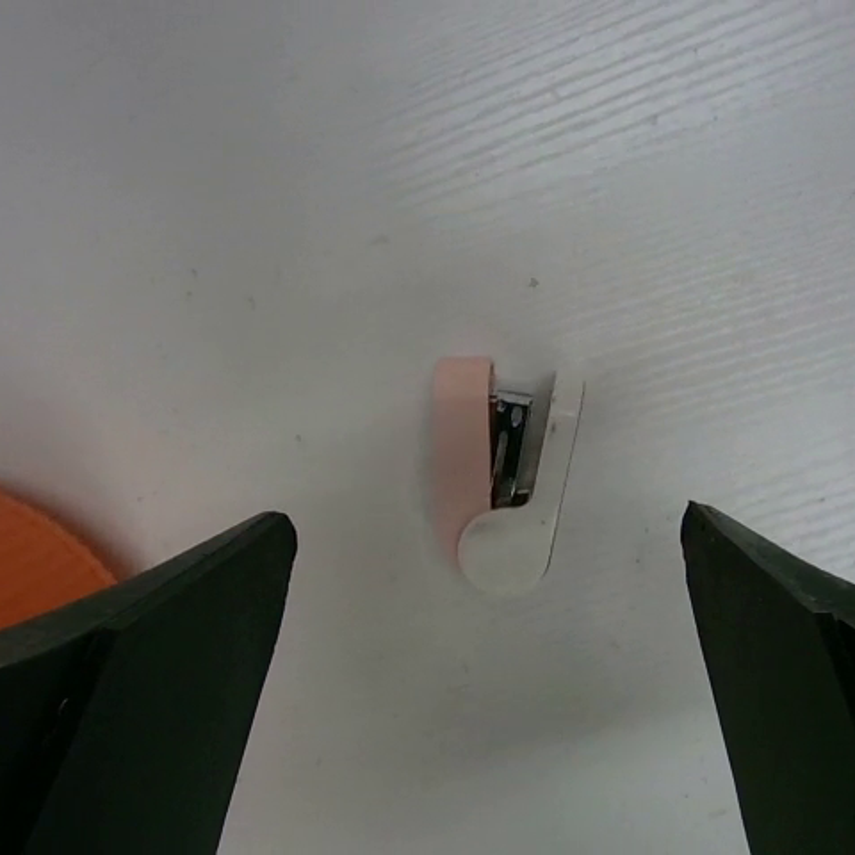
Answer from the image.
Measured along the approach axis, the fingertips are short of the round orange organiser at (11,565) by 1.3 cm.
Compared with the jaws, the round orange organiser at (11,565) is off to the left.
